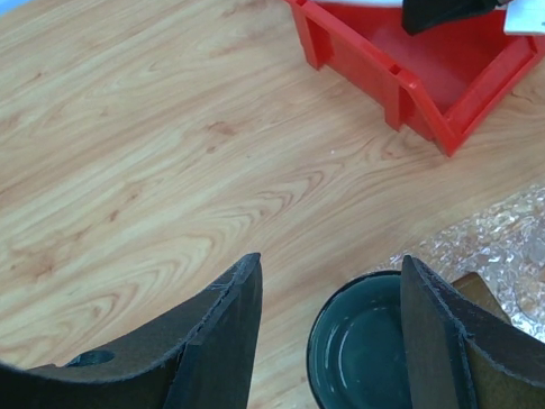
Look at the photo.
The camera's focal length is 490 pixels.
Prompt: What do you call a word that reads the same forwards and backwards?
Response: A palindrome

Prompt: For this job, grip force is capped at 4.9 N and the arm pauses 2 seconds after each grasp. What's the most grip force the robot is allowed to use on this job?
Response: The grip force is capped at 4.9 N.

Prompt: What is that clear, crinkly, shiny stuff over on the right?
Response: Bubble wrap

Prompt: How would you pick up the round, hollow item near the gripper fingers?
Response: Grip it gently by its rim and keep it level as you lift.

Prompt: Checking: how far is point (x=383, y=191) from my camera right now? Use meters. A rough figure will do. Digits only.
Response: 0.37

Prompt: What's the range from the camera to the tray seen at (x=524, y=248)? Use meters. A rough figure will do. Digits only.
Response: 0.33

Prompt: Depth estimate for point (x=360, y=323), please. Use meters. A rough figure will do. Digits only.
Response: 0.33

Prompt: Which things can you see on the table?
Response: Red bin, dark green round dish, clear plastic wrapping, small brown item

